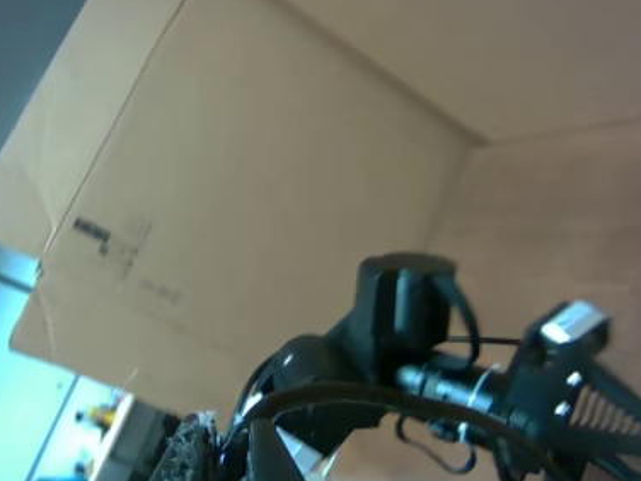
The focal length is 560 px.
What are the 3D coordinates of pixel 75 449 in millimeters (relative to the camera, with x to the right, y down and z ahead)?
(-1622, 1391, 3472)

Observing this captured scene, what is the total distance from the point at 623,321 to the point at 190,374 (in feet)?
2.246

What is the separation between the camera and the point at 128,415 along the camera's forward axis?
341.2 cm

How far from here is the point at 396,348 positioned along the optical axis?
422 millimetres

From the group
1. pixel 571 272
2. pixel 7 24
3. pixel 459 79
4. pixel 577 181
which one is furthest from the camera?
pixel 7 24

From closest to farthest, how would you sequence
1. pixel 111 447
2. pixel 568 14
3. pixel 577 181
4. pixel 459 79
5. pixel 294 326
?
pixel 568 14 < pixel 577 181 < pixel 459 79 < pixel 294 326 < pixel 111 447

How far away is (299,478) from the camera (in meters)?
0.071

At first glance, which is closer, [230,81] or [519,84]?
[519,84]

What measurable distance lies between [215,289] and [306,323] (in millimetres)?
199

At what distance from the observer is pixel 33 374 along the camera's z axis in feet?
10.868

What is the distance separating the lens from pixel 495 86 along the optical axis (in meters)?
0.962

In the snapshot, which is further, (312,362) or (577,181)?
(577,181)

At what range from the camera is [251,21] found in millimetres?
996

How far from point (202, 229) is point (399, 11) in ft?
1.600

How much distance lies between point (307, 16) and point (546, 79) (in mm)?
416

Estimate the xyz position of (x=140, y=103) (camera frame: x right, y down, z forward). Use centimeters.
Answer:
(-31.4, -23.9, 93.1)

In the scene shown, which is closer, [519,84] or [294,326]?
[519,84]

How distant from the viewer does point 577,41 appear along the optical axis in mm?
774

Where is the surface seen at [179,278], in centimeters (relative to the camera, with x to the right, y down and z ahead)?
(-25.7, 7.0, 98.4)

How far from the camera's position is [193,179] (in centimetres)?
98.0

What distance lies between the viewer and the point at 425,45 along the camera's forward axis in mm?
934

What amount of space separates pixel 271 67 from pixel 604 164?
0.566 m

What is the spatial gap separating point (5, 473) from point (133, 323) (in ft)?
10.486
